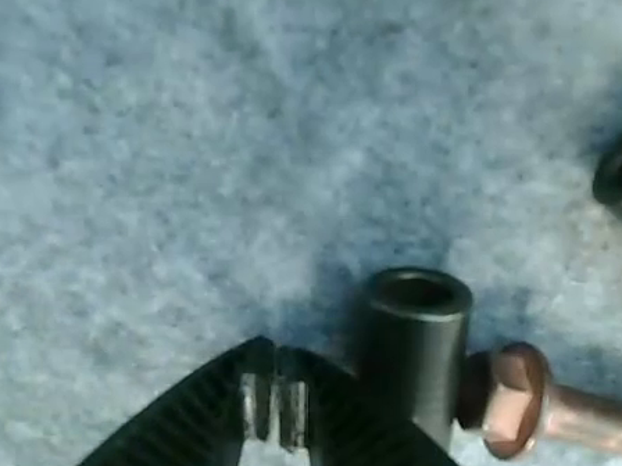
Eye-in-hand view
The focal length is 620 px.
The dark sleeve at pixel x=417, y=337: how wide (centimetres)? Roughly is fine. 2 cm.
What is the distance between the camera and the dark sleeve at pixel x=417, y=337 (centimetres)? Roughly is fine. 10 cm.
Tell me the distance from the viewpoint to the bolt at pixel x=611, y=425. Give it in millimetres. 111 mm.
